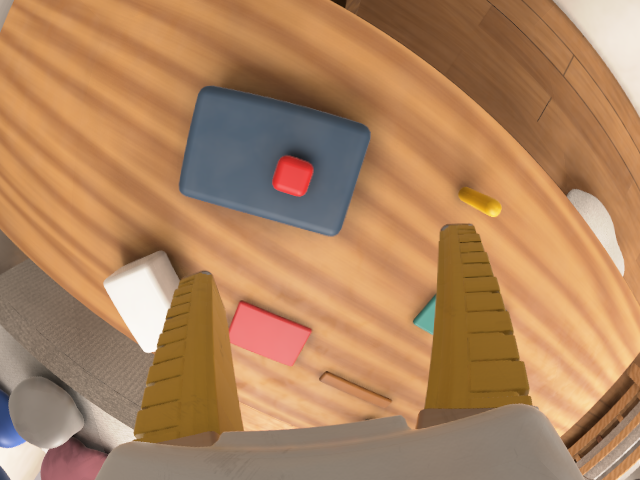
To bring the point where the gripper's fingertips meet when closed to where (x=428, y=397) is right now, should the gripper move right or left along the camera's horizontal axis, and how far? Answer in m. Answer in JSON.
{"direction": "right", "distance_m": 0.020}

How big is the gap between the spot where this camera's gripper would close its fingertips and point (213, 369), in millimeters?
91

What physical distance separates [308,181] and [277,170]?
30mm

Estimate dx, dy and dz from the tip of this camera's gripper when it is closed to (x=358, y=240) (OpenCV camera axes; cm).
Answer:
(4.2, -1.7, 20.9)

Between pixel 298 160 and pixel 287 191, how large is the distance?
0.099 feet

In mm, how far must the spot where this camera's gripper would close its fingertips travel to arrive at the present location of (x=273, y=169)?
162

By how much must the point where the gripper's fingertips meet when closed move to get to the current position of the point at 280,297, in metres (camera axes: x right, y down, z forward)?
(-0.055, 0.057, 0.236)

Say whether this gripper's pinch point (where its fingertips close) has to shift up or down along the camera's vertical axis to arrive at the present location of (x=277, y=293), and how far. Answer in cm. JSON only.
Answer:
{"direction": "down", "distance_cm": 5.2}

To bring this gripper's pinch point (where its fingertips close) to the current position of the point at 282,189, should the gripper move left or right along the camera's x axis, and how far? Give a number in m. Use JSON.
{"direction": "left", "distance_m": 0.038}

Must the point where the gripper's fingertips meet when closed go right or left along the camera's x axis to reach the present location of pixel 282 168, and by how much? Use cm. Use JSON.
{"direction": "left", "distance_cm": 3.8}

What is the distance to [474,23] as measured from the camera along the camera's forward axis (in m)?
0.86

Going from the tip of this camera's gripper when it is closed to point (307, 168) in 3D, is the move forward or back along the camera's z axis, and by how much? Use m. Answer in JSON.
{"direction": "forward", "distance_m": 0.112}

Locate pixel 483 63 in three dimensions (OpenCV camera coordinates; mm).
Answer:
(586, -633, 912)

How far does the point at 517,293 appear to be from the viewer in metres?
0.40

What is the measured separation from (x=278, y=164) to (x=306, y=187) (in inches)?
1.31

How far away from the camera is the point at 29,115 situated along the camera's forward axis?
0.32 meters

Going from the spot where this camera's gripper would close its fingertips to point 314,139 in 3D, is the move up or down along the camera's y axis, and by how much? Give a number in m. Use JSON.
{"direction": "up", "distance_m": 0.111}

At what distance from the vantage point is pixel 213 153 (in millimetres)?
292

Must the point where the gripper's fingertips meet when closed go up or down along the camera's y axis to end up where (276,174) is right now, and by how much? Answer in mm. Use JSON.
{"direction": "up", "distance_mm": 77}

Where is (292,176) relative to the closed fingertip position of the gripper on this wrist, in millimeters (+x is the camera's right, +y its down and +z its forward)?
(-29, -74, 114)
